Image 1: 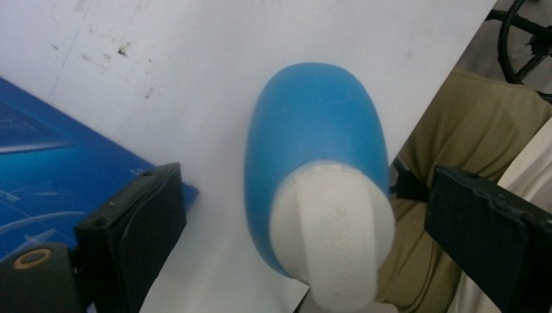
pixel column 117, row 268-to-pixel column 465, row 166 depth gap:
33 cm
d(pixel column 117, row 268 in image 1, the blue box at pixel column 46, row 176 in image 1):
14 cm
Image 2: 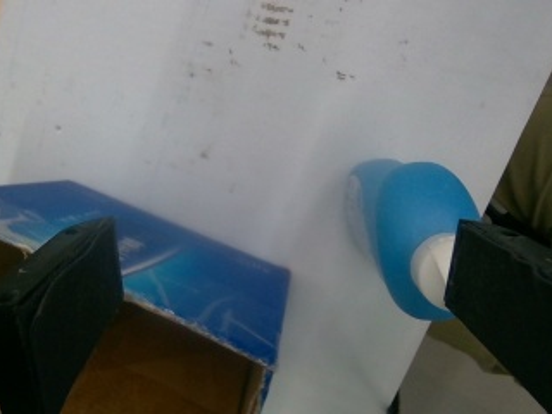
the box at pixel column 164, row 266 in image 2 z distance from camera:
26 cm
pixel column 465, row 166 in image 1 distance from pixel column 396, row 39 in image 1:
25 cm
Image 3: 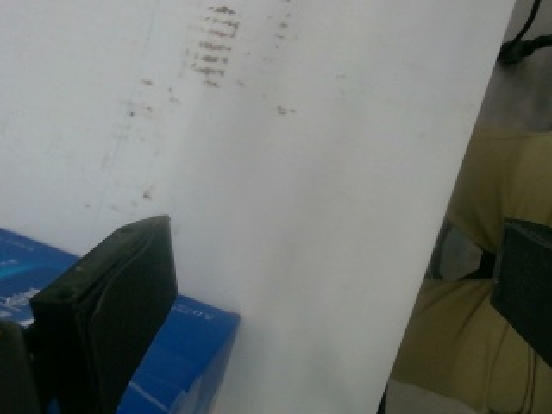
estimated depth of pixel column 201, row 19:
34 cm
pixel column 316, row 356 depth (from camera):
33 cm
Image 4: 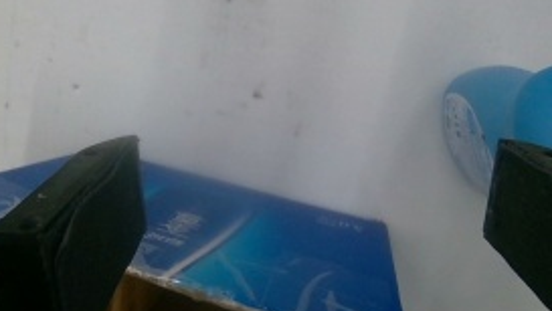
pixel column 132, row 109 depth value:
36 cm
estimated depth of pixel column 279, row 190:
35 cm
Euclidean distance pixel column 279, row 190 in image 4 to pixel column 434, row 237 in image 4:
12 cm
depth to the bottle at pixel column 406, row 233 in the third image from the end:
19 cm
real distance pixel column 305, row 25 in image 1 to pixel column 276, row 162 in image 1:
19 cm
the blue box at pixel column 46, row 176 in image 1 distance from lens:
16 cm
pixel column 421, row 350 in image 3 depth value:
45 cm
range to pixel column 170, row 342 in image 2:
33 cm
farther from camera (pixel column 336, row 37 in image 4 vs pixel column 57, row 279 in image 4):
pixel column 336, row 37 in image 4
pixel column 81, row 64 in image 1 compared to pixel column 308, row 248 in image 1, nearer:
pixel column 308, row 248 in image 1
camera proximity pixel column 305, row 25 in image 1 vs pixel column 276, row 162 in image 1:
pixel column 276, row 162 in image 1
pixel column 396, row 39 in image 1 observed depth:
24 cm
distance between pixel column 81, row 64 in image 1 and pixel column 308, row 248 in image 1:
27 cm
